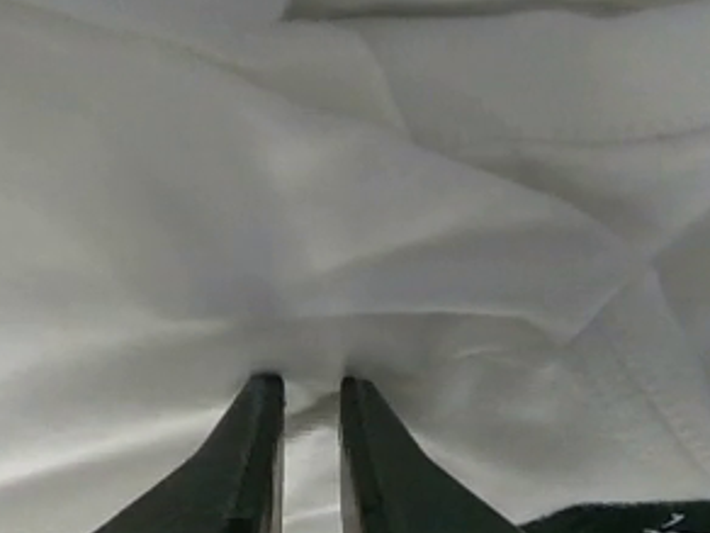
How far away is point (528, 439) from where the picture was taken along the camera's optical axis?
0.509 ft

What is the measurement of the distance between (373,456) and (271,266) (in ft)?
0.11

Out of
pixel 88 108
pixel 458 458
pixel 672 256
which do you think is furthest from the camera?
pixel 458 458

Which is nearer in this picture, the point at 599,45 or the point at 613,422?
the point at 599,45

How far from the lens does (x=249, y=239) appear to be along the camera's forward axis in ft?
0.42

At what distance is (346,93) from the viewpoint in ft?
0.37

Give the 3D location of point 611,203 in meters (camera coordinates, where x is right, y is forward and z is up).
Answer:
(0.034, 0.130, 0.008)

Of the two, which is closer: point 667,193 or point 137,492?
point 667,193

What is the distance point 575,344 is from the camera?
0.473 feet

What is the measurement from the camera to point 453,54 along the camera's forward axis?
112mm

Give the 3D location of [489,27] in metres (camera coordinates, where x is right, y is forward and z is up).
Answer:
(0.016, 0.111, 0.028)

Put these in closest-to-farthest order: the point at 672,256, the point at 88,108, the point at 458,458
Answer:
the point at 88,108, the point at 672,256, the point at 458,458

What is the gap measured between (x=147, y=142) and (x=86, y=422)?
0.06 metres

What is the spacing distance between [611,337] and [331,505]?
0.06 m

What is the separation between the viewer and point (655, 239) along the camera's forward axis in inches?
5.34

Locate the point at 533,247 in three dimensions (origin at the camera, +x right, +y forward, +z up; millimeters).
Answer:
(25, 134, 3)

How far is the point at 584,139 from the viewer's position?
12.1cm

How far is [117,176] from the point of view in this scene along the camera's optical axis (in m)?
0.12

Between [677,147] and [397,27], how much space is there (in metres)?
0.04

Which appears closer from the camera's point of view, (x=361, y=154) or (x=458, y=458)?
(x=361, y=154)

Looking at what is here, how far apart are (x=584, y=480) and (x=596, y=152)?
63 millimetres

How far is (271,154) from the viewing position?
0.12 meters

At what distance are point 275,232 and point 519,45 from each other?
0.04 meters
